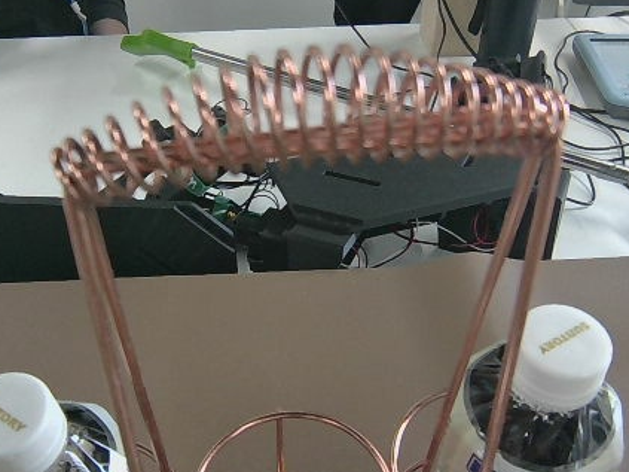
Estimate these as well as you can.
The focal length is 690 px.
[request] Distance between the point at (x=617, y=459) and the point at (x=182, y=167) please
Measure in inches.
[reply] 7.5 inches
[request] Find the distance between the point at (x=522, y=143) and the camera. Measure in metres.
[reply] 0.128 metres
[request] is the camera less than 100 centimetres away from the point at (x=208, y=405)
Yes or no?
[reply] yes
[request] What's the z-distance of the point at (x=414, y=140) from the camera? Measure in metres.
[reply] 0.124 metres
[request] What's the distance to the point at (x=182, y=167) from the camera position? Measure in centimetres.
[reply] 12.1 centimetres
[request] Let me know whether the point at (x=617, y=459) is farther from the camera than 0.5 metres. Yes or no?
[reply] no
